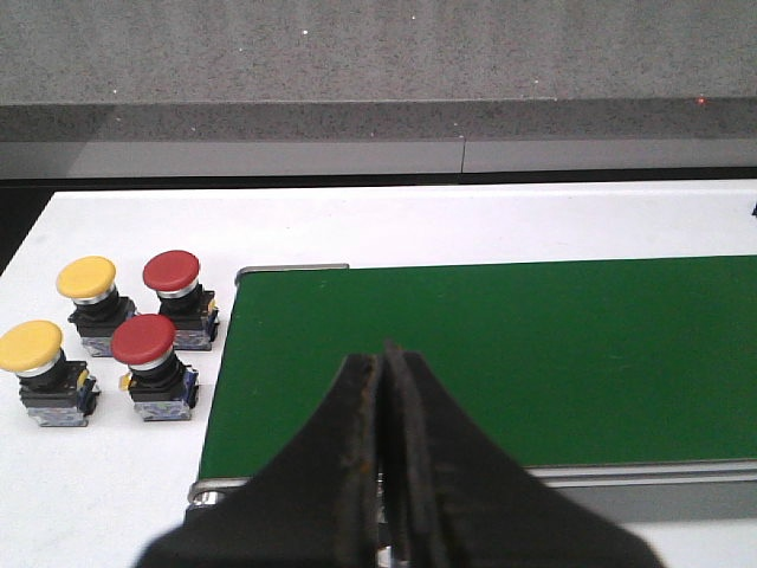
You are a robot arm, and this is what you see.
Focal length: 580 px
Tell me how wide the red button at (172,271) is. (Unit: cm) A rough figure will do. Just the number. 4
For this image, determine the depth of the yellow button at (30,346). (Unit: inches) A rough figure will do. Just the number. 14
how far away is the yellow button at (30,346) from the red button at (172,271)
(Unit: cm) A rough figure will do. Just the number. 9
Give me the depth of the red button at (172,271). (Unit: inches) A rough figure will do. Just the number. 16
